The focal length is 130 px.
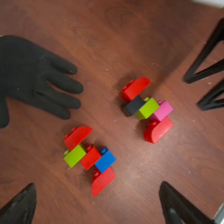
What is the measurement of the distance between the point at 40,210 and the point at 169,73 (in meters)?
0.35

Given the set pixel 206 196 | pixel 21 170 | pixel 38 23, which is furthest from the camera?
pixel 206 196

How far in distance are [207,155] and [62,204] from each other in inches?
11.50

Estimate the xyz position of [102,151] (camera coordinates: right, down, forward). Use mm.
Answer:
(-18, 64, 210)

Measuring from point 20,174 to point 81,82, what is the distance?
196 millimetres

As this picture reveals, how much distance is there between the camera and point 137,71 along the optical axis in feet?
0.86

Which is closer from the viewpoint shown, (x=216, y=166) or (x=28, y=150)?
(x=28, y=150)

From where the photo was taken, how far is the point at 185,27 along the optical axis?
286mm

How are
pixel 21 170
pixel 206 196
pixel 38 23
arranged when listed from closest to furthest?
pixel 21 170 → pixel 38 23 → pixel 206 196

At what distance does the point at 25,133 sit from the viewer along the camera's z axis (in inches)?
8.44

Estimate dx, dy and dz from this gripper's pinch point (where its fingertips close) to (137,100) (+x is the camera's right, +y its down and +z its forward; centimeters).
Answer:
(5.1, -7.0, 12.7)

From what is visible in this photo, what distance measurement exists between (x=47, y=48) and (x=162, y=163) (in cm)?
30.8

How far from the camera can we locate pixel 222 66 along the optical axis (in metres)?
0.19

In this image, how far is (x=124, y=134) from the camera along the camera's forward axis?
0.25 m

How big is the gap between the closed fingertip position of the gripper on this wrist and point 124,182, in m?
0.17

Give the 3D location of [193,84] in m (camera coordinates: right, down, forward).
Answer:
(0.164, -0.053, 0.278)

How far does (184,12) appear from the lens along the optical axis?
289mm

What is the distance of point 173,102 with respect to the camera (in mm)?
268

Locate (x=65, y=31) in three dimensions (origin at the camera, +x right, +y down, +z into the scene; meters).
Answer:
(-0.093, -0.150, 0.246)

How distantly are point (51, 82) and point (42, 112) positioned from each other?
2.18 inches

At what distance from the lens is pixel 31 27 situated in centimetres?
23.4

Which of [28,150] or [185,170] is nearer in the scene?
[28,150]

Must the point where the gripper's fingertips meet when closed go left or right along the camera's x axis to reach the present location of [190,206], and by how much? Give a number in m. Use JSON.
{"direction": "right", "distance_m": 0.052}

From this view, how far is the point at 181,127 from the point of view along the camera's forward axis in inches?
10.49

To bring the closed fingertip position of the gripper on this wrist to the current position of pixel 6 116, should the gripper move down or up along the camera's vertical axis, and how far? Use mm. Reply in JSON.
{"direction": "up", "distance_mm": 46}

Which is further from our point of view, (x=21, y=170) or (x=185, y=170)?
(x=185, y=170)

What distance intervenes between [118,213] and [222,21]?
330 mm
